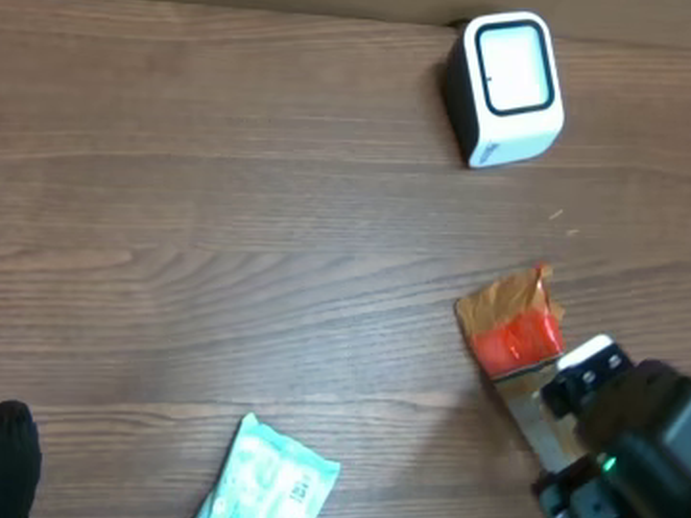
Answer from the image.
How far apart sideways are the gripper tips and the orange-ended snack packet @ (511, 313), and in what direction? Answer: The lateral shift required before the jaws line up with the orange-ended snack packet @ (511, 313) is 12.6cm right.
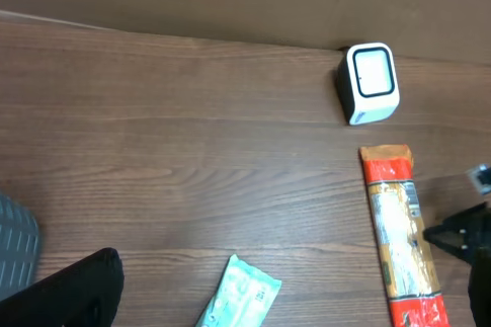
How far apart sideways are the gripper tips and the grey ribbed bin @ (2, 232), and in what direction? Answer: The lateral shift required before the jaws line up with the grey ribbed bin @ (2, 232) is 30.4cm left.
